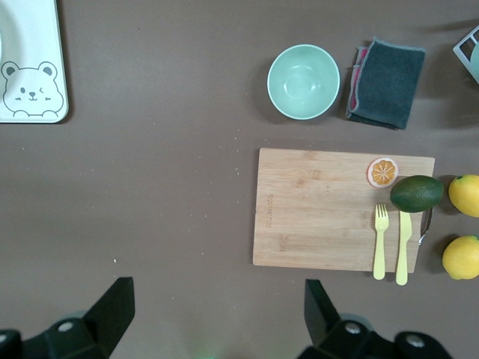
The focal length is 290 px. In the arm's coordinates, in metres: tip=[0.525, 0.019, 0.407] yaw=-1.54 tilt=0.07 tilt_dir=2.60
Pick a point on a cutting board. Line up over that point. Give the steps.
Cutting board: pixel (316, 198)
Going straight down, the gripper lands at: (241, 174)
Gap right in the picture ≈ 0.144 m
Gap up in the picture ≈ -0.046 m
Picture right, in the arm's axes = (cos(yaw), sin(yaw)) = (cos(-1.54), sin(-1.54)) = (0.031, -1.000)
Picture up, in the arm's axes = (-sin(yaw), cos(yaw)) = (1.000, 0.031)
Move = gap right × picture right + gap up × picture up = 0.144 × (0.031, -1.000) + (-0.046) × (1.000, 0.031) = (-0.042, -0.145) m
Goal = tip + move = (0.525, 0.019) + (-0.042, -0.145) = (0.483, -0.126) m
Distance to move = √((-0.042)² + (-0.145)²) = 0.151 m
Lined up already (within 0.02 m)? 0.151 ≥ 0.02, so no
